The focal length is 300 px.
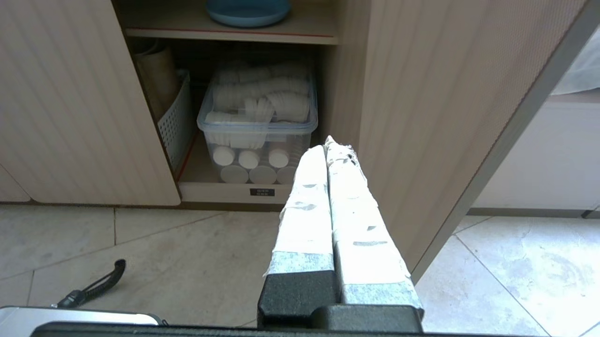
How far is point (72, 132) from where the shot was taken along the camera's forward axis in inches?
26.59

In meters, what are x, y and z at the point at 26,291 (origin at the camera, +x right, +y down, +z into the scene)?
(-0.666, 0.298, 0.724)

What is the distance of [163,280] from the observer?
0.756 m

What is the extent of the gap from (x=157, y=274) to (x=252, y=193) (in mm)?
318

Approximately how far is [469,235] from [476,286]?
160 mm

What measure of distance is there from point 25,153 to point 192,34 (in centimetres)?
50.5

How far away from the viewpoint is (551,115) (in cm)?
67.1

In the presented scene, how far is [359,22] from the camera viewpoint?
0.458 meters

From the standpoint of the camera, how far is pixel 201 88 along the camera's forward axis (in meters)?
1.109

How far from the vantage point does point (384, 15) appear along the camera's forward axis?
0.394 meters

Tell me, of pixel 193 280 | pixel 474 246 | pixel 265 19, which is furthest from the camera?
pixel 474 246

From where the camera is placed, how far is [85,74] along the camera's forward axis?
576mm

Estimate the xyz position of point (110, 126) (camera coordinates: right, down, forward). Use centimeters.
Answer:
(-42.4, -9.5, 66.6)

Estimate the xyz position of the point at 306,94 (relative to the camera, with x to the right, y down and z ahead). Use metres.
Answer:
(0.014, -0.214, 0.867)

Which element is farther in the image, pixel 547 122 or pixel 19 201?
pixel 19 201

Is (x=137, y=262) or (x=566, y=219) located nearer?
(x=137, y=262)

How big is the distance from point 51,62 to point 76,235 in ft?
1.644

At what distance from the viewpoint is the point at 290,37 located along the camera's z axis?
64.9cm

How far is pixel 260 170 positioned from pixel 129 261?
42.1cm

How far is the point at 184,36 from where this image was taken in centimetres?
64.6

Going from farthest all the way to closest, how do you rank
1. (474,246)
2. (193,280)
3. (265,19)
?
(474,246) → (193,280) → (265,19)

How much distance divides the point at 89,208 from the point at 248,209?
47.8 centimetres
